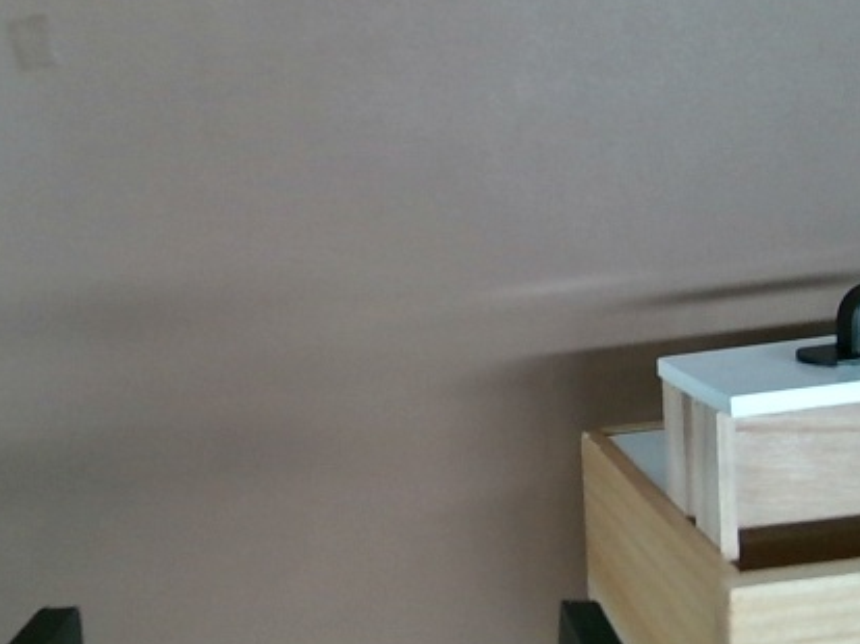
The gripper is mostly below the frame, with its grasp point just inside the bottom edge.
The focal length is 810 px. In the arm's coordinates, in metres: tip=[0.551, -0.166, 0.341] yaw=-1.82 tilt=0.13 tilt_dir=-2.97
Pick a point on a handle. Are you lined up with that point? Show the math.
Handle: at (852, 347)
Where the gripper would land: (329, 301)
Offset right in the image ≈ 0.238 m
Offset up in the image ≈ 0.001 m
Image right, in the arm's axes = (cos(yaw), sin(yaw)) = (cos(-1.82), sin(-1.82)) = (-0.247, -0.969)
Image up, in the arm's axes = (-sin(yaw), cos(yaw)) = (0.969, -0.247)
Move = offset right × image right + offset up × image up = 0.238 × (-0.247, -0.969) + 0.001 × (0.969, -0.247) = (-0.058, -0.231) m
Goal = tip + move = (0.551, -0.166) + (-0.058, -0.231) = (0.493, -0.397) m
Length of the move = √((-0.058)² + (-0.231)²) = 0.238 m
Lined up (within 0.02 m)? 0.238 ≥ 0.02, so no
